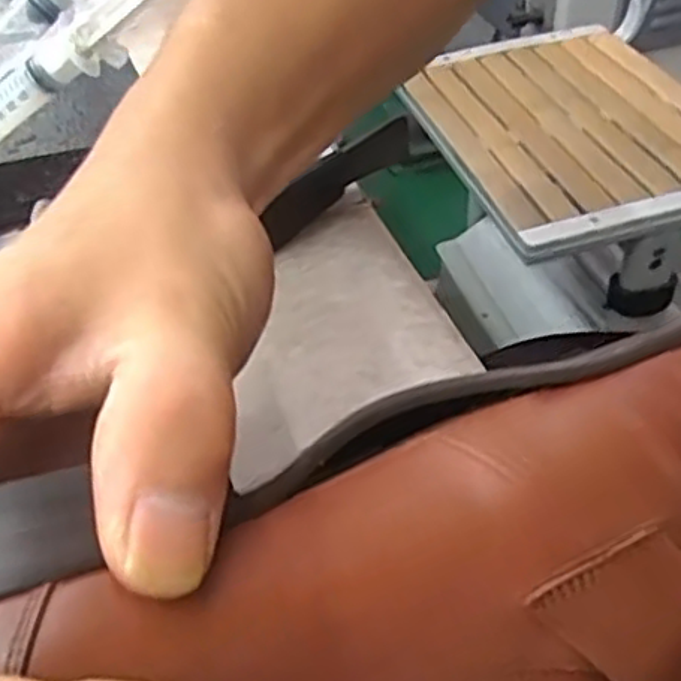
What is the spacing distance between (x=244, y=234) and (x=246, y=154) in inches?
1.61

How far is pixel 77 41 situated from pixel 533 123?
0.70 m

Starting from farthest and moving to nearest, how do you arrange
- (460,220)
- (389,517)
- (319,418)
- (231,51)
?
(460,220), (319,418), (231,51), (389,517)

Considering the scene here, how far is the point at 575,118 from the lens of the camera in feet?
3.05

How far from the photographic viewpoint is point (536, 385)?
196 mm

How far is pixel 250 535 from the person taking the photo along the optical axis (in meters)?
0.17

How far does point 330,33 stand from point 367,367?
0.11m

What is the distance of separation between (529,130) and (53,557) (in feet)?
2.78

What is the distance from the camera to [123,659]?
150 millimetres

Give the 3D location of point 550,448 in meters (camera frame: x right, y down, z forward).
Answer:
(0.044, 0.022, 0.187)

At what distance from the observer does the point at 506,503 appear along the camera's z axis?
0.18 metres

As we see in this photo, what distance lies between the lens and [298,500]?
178mm

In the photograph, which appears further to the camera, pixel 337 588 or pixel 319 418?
pixel 319 418

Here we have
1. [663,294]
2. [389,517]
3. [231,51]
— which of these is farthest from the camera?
[663,294]

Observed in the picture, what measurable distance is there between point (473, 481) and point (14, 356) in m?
0.10

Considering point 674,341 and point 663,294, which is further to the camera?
point 663,294

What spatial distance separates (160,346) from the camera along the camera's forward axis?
0.17 metres

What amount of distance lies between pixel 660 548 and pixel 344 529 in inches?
2.43

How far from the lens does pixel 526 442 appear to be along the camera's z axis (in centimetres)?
18.8

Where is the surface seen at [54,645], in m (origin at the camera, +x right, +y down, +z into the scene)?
(-0.050, 0.053, 0.149)

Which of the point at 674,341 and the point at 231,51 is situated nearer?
the point at 674,341

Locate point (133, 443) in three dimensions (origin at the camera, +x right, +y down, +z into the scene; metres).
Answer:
(-0.037, 0.018, 0.152)

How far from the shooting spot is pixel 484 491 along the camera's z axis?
0.18 m
